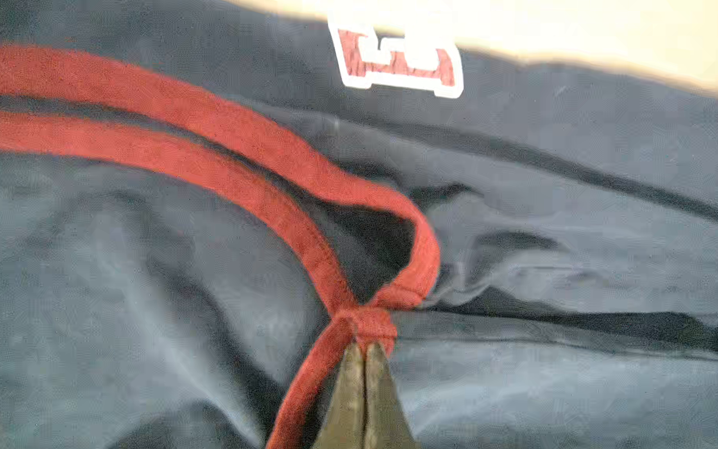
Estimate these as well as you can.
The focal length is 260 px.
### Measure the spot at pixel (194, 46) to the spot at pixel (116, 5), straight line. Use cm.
Around 3.0 centimeters, point to point.

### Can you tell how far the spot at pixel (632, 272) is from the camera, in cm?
It's about 14.6 centimeters away.

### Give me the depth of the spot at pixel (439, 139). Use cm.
Estimated at 12.9 centimeters.

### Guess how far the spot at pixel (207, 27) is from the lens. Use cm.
Close to 10.9 centimeters.

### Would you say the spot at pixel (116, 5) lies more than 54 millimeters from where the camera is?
Yes

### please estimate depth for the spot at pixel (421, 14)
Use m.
It's 0.123 meters away.

